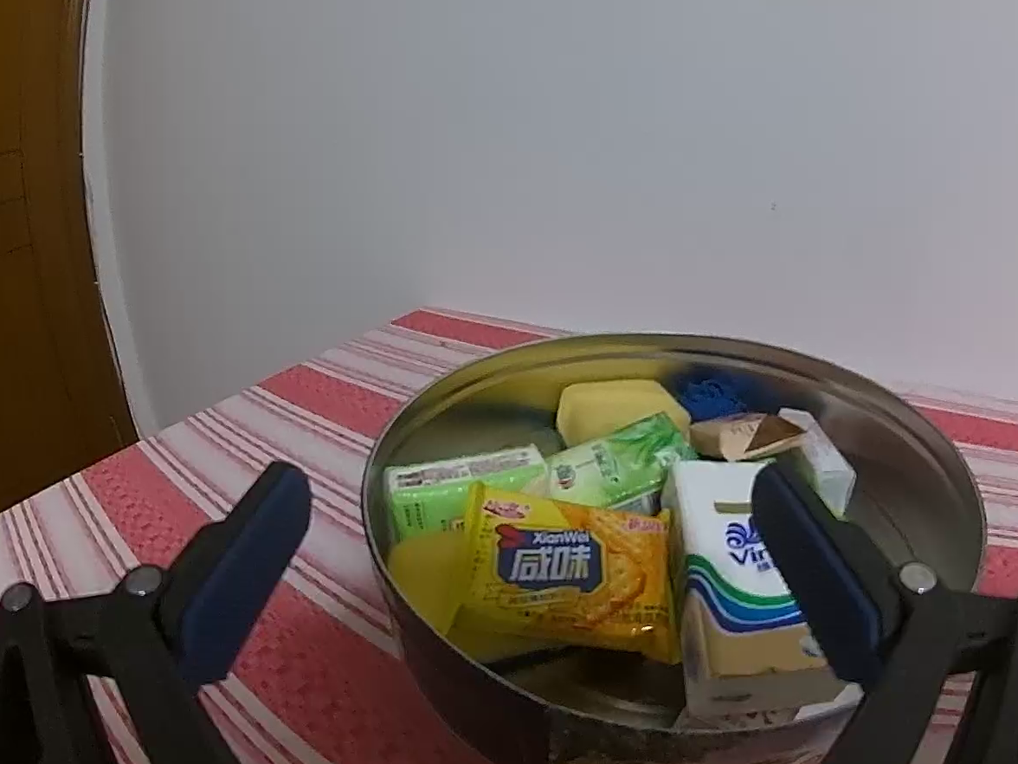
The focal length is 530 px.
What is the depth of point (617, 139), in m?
0.471
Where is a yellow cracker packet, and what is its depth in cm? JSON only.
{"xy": [576, 567], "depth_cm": 18.0}
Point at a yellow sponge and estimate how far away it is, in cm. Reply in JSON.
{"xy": [615, 403], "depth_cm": 34.0}
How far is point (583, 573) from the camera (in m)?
0.179
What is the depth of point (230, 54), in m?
0.709
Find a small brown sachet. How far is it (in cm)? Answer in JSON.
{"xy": [749, 435], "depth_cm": 26.1}
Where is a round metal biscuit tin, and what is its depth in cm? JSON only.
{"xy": [939, 442], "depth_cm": 21.4}
